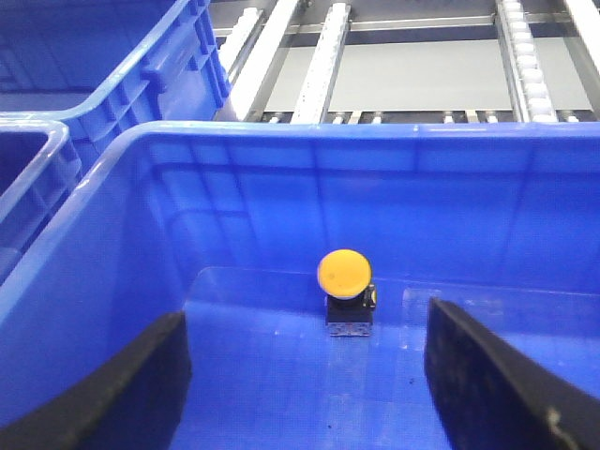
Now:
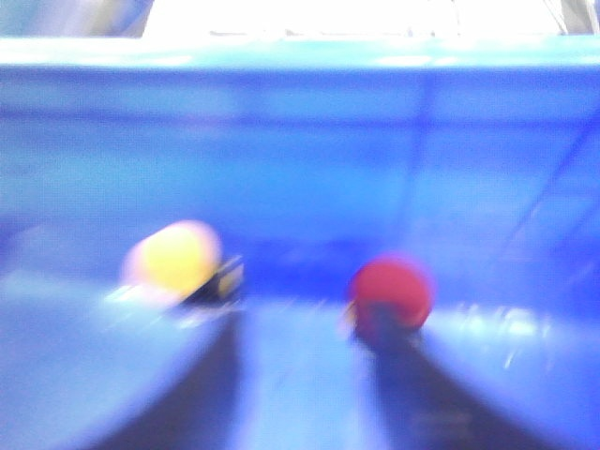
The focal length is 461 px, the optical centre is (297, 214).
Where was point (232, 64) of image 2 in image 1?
[404, 133]
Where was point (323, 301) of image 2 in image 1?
hidden
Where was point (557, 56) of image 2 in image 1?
out of view
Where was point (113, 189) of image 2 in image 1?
[281, 232]
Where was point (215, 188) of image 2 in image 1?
[360, 230]
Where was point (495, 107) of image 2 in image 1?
[579, 161]
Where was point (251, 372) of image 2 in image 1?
on the gripper
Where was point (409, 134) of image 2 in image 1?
[517, 182]
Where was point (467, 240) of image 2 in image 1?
[556, 279]
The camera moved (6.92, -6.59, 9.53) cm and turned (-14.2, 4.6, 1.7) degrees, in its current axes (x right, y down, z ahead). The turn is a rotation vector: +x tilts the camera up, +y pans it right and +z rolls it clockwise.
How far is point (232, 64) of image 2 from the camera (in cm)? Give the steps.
Match in image 1: (404, 133)
Lens distortion: small
Without the rotation = (404, 133) rotated by (14.2, -4.6, -1.7) degrees = (368, 7)
Parallax in x = 368 - 232 = 136 px
Pixels from centre = 368 - 297 = 71 px
Depth = (focal length * move right - pixels from centre * move ahead) / parallax = (461 * 6.92 - 71 * 9.53) / 136 = (3190.12 - 676.63) / 136 = 2513.49 / 136 = 18.5 cm
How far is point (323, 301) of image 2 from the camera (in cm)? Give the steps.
Match in image 1: hidden, so can't triangulate
Estimated depth ≈ 29.8 cm
